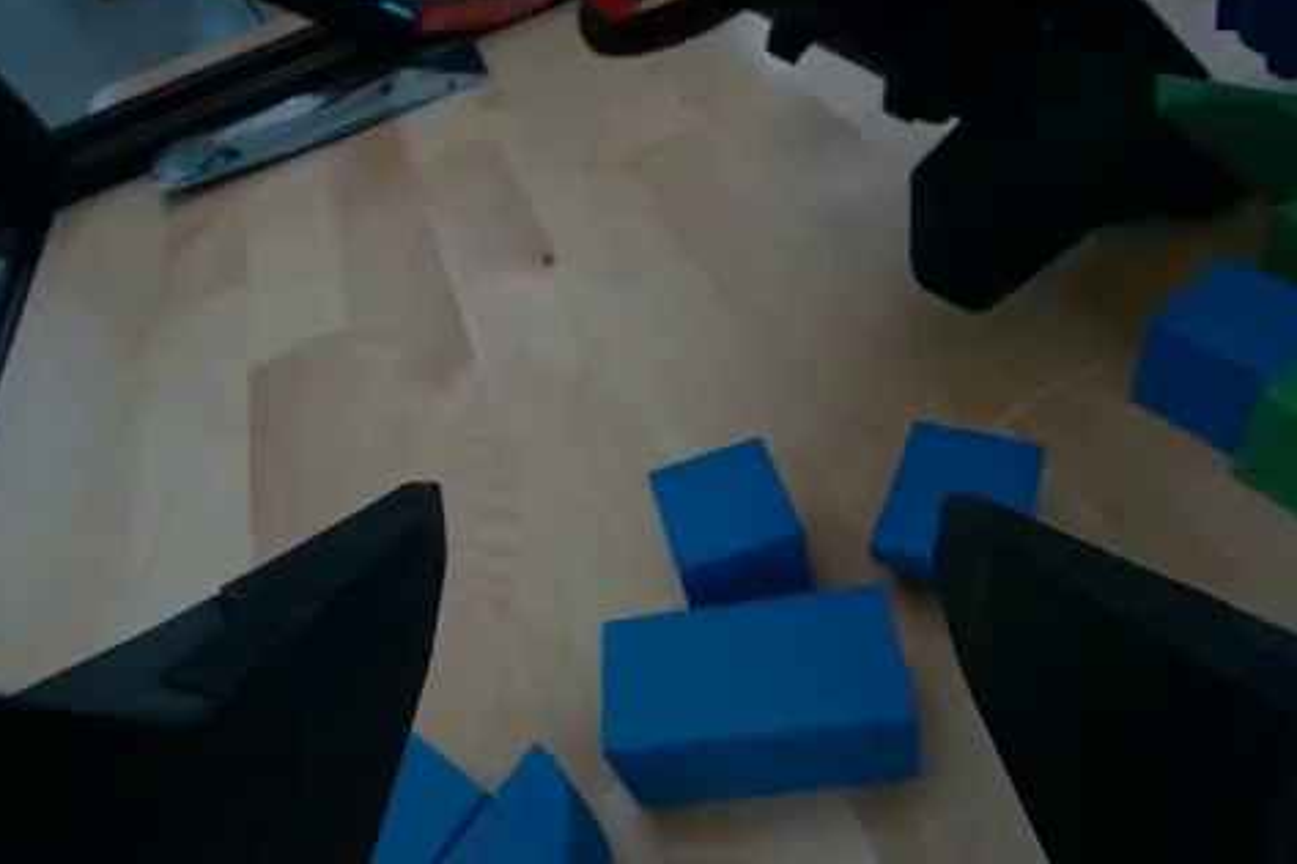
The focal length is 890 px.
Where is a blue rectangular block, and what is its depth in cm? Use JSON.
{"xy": [758, 689], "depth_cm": 17.3}
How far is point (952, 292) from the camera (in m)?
0.233
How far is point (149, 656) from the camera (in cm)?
6.5
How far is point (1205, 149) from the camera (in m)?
0.278
